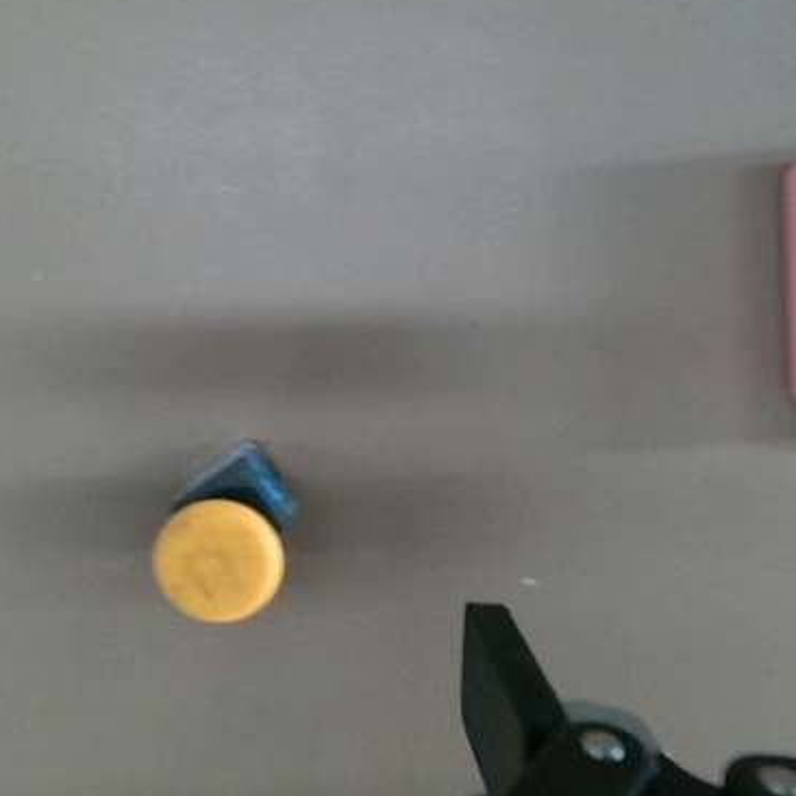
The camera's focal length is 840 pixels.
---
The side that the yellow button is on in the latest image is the left.
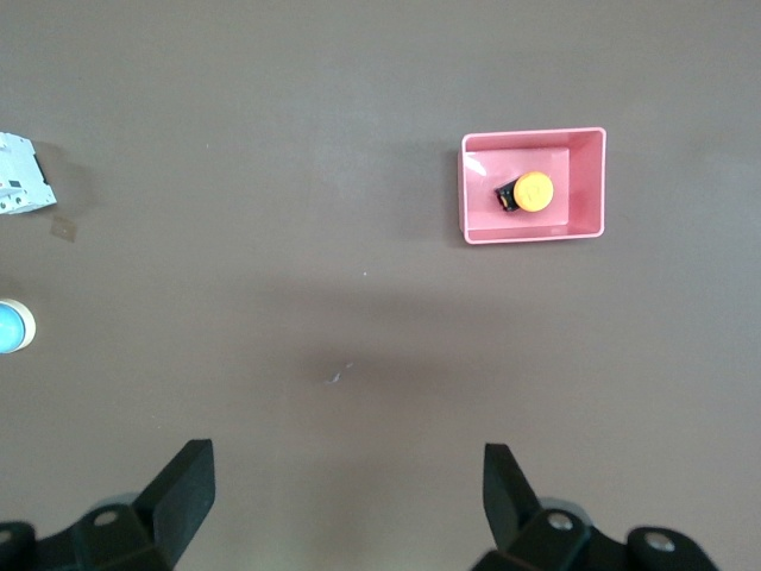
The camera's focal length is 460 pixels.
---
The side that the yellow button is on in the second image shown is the right.
